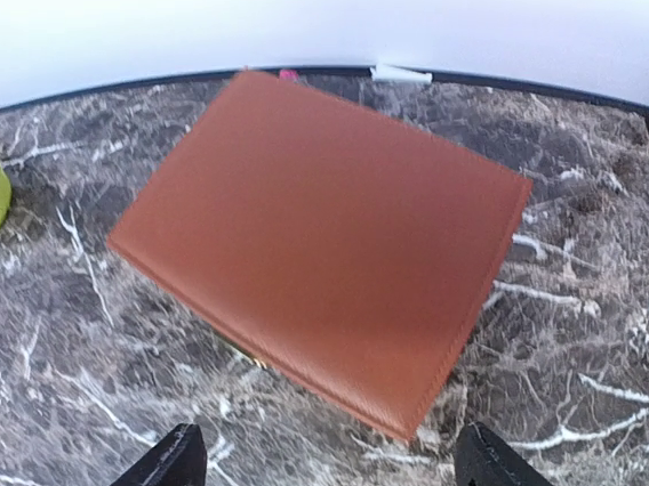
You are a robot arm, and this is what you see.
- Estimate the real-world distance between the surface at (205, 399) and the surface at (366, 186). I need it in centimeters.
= 20.4
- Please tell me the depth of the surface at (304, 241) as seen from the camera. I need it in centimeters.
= 22.4
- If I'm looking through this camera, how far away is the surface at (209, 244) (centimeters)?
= 23.1
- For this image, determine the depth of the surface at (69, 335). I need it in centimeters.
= 31.9
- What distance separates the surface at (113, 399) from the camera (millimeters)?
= 292
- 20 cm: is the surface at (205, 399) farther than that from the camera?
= Yep
